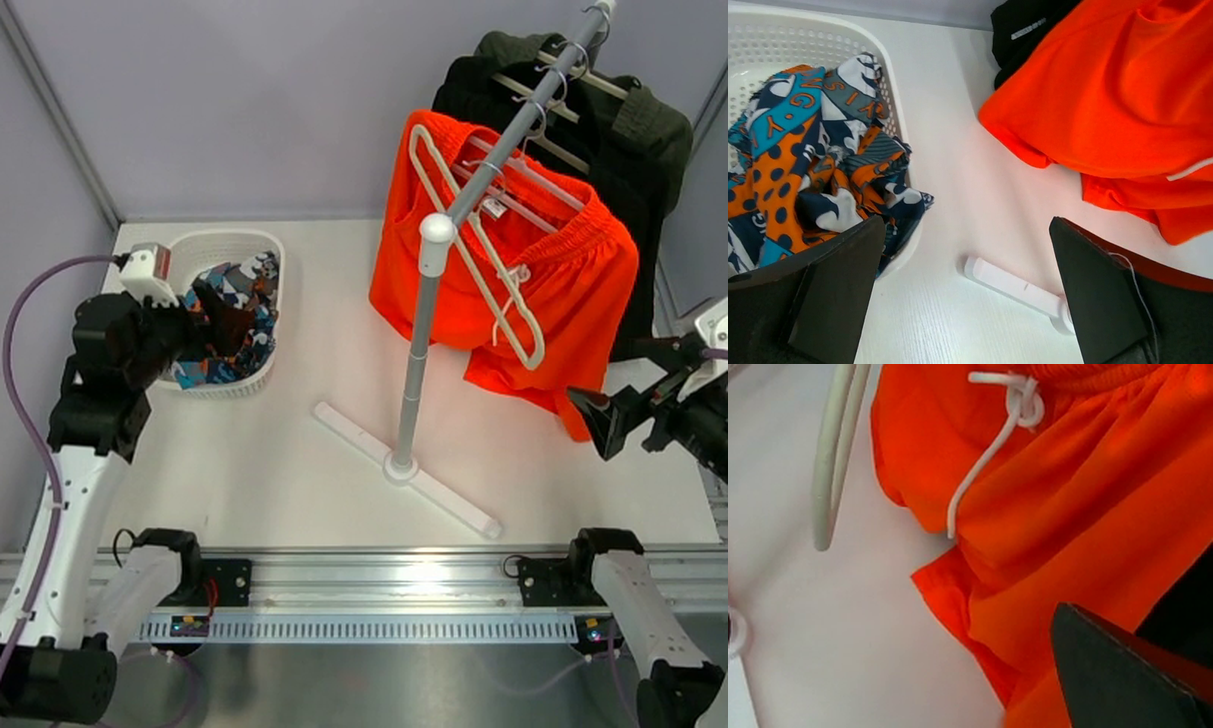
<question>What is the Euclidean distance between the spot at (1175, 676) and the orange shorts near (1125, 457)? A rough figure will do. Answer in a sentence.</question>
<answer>That's roughly 20 cm.</answer>
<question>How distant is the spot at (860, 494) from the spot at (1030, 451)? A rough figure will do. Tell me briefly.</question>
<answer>Somewhere around 37 cm.</answer>
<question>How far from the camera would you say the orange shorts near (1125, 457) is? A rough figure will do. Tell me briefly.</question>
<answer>Estimated at 29 cm.</answer>
